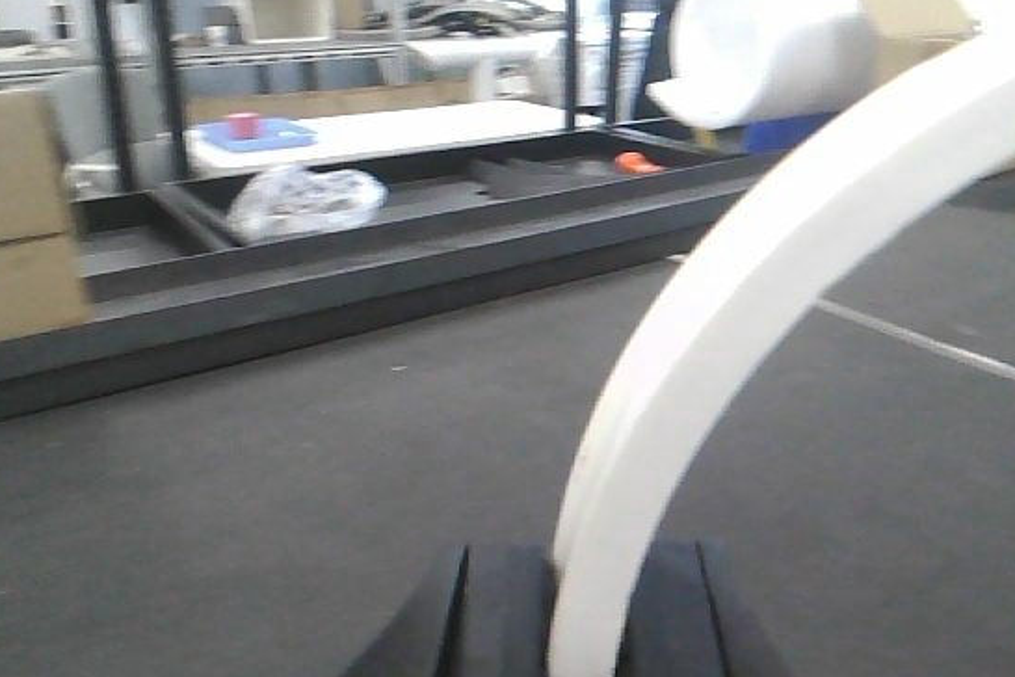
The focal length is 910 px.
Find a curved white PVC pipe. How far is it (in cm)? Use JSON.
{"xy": [967, 110], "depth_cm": 8.7}
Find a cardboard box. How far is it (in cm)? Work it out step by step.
Location: (38, 296)
Opposite edges: (27, 241), (40, 329)
Size in pixels = √((40 − 27)² + (329 − 241)²) = 89 px
Actual size ≈ 8.5 cm
Distance from the camera = focal length × actual size / size in pixels = 910 × 8.5 / 89 = 86.9 cm
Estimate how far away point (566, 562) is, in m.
0.099
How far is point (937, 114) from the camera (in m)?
0.088
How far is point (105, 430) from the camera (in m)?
0.850
